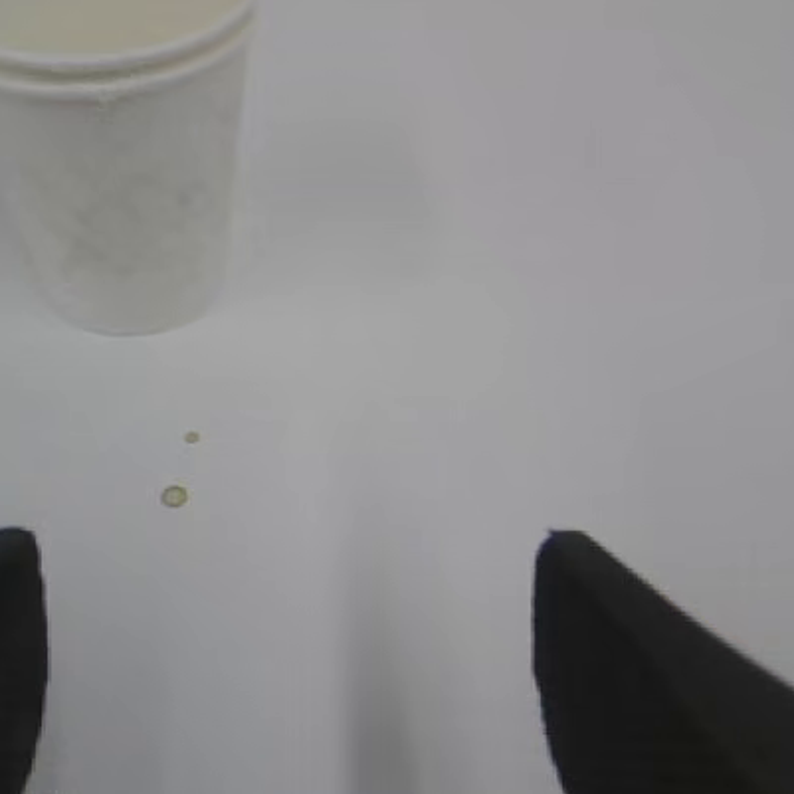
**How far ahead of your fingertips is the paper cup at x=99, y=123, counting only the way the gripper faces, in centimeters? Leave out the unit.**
11.0

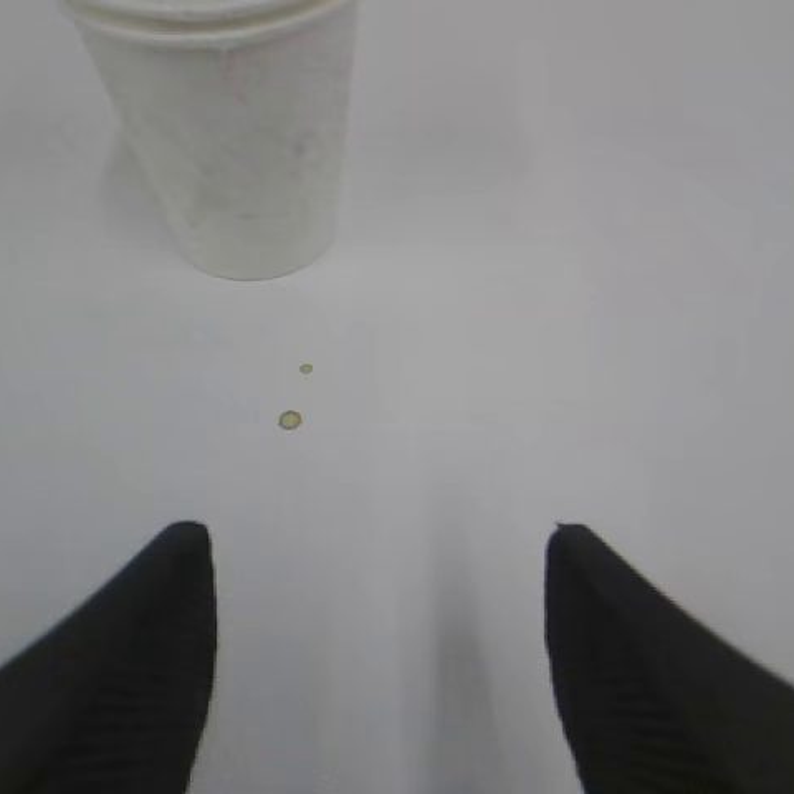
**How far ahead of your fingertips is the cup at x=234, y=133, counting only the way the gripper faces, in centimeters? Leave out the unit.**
10.8

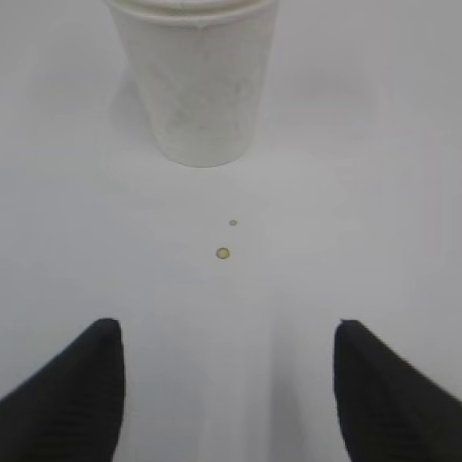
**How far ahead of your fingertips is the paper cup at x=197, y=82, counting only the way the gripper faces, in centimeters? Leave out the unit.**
11.1

